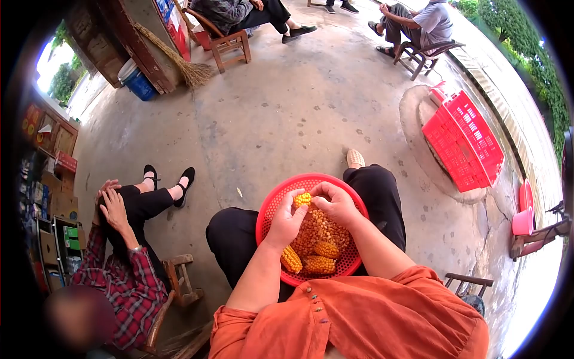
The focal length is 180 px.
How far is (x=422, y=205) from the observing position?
94.1 cm

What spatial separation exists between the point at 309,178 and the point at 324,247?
191 millimetres

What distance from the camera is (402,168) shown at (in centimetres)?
101.0

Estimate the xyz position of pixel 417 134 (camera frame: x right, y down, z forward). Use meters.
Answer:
(0.864, -0.287, 1.107)

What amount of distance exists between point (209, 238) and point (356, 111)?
3.637 ft

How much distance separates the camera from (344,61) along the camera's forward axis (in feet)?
4.427

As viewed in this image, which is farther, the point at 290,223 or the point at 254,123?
the point at 254,123

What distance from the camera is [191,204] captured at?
0.903 metres

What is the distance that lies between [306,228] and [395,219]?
0.247m

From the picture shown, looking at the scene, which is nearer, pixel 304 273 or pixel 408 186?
pixel 304 273

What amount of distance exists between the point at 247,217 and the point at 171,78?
1.430 meters

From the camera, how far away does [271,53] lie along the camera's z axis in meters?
1.337

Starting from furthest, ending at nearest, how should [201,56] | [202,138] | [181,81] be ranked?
[201,56], [181,81], [202,138]

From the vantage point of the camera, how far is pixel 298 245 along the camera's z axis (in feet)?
1.584

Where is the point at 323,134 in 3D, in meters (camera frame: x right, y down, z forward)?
(0.155, -0.232, 1.057)

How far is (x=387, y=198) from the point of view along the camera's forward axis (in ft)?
1.435

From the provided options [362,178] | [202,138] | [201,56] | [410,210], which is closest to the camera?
[362,178]

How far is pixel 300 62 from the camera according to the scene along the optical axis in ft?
4.323

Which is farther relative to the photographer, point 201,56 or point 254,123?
point 201,56

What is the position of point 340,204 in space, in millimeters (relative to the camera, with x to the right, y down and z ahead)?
(99, 67, 407)

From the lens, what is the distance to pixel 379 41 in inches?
60.71

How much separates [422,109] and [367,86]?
0.493m

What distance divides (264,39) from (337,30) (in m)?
0.837
